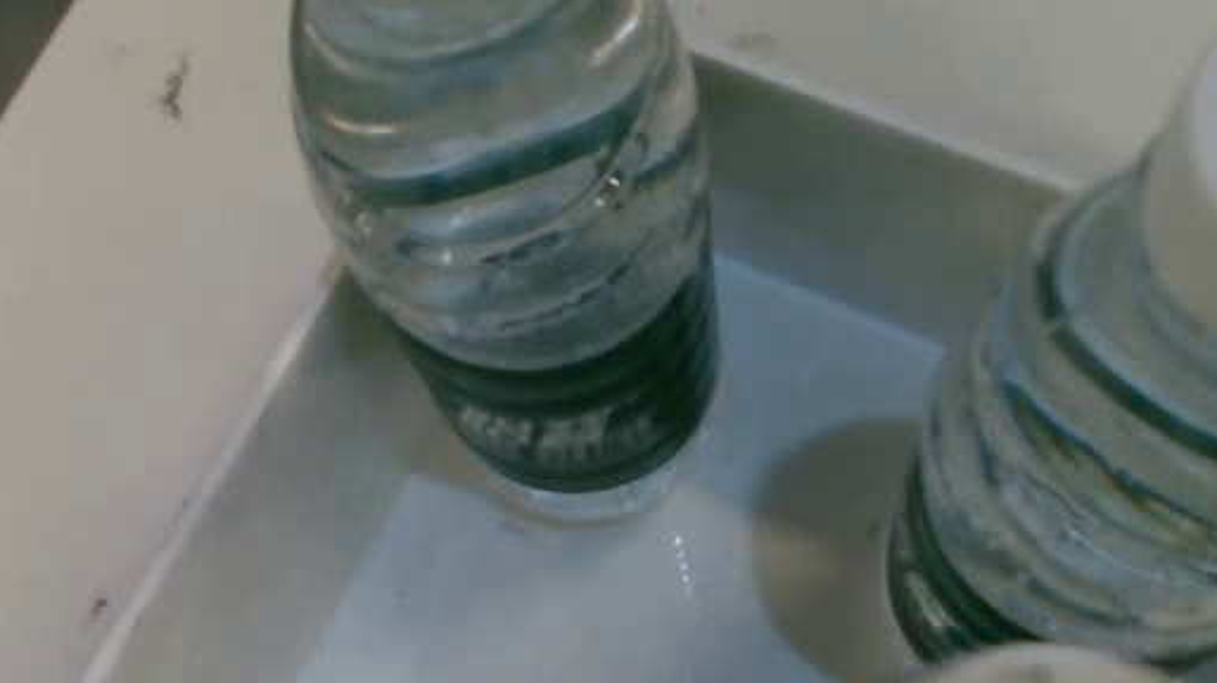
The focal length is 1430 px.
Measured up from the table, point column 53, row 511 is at 0.0 inches.
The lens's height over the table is 12.3 inches.
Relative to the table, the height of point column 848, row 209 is 1.8 inches.
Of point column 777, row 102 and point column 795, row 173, point column 777, row 102 is higher.
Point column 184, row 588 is 2.7 inches above the table.
